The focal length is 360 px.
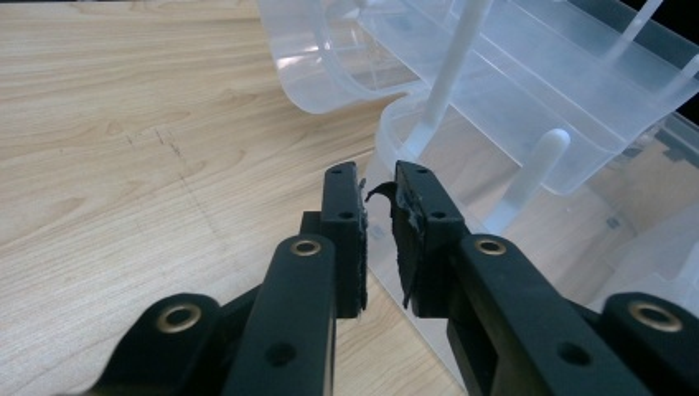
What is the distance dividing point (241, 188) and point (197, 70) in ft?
0.496

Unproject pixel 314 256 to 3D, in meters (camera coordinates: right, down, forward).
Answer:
(-0.007, 0.012, 0.073)

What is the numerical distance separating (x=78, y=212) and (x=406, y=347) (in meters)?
0.228

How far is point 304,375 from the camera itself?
47 mm

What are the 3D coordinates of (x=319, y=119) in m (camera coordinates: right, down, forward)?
(-0.028, -0.076, 0.350)

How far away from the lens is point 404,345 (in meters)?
0.232

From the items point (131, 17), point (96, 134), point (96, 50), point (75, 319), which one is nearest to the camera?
point (75, 319)

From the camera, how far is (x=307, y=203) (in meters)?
0.281

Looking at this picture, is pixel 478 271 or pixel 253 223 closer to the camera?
pixel 478 271

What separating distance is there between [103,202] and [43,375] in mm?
106

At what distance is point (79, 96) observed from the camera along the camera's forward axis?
284mm

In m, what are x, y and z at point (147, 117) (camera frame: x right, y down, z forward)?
(-0.164, -0.065, 0.290)

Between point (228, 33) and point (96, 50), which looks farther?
point (228, 33)

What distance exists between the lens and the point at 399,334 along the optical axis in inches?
9.31

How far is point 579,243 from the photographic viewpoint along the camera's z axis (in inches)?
13.76

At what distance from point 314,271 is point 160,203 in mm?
217

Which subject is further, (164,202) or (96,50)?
(96,50)

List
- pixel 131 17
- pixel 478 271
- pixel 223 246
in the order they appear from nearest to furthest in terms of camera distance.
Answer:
pixel 478 271 → pixel 223 246 → pixel 131 17

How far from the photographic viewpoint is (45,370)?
6.82 inches

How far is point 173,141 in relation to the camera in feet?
0.928

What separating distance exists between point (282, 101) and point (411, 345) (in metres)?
0.249

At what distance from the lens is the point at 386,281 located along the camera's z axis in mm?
257
